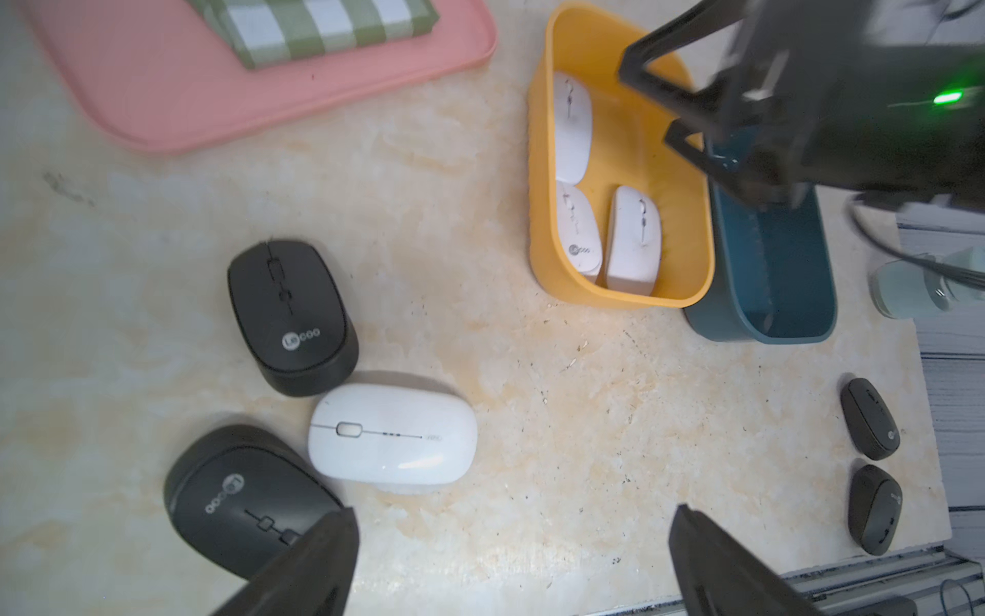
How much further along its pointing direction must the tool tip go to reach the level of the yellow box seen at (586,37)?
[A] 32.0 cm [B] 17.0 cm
A

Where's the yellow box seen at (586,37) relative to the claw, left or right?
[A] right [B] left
A

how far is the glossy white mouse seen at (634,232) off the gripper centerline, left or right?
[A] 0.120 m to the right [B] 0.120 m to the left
A

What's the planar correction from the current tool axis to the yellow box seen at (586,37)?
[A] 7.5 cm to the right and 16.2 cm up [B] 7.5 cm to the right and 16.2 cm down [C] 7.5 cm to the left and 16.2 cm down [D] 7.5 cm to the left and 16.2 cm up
A

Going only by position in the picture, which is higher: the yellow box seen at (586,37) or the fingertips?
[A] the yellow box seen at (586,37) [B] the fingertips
A

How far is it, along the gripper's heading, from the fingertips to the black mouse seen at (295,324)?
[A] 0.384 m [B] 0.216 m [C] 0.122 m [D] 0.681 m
C

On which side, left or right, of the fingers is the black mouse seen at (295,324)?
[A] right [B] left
B

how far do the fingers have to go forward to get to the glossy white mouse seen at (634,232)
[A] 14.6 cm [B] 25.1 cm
B

